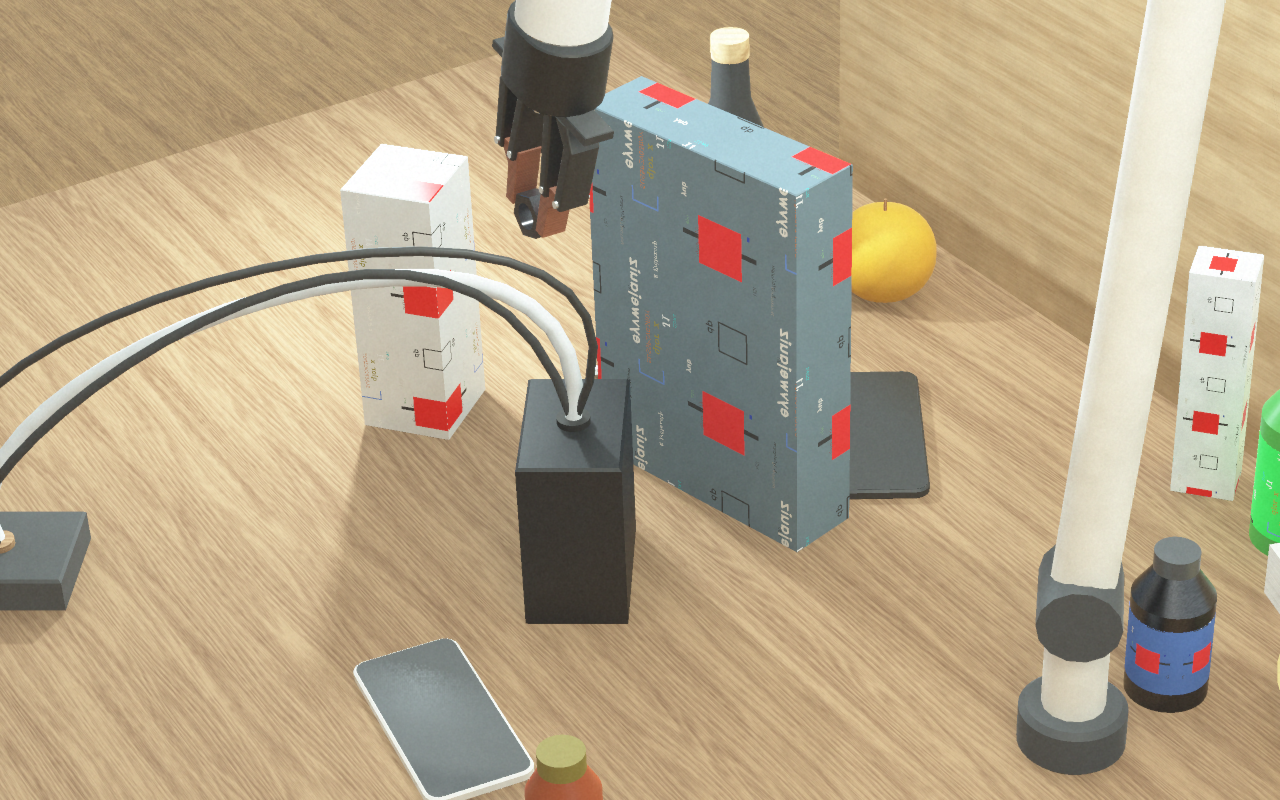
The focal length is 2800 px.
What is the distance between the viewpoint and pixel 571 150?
1.576 m

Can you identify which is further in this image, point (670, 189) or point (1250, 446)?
point (1250, 446)

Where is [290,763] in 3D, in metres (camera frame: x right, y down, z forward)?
(-0.227, 0.237, 1.822)

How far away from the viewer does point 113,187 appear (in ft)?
8.126

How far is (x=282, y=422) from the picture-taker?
215.6 cm

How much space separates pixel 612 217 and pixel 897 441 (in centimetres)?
28.7

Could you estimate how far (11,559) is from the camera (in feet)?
6.473

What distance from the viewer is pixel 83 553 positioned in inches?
79.22

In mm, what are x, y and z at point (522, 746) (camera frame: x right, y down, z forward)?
(-76, 225, 1817)

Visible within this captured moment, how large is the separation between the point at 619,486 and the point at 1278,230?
81.6 cm

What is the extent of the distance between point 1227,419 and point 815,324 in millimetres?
318

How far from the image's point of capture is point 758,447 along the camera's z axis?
6.478 feet

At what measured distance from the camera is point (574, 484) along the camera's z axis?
186.7 cm

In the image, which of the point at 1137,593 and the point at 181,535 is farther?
the point at 181,535

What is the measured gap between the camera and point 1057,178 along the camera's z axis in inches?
105.09

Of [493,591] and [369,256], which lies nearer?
[369,256]

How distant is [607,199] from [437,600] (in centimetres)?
30.7
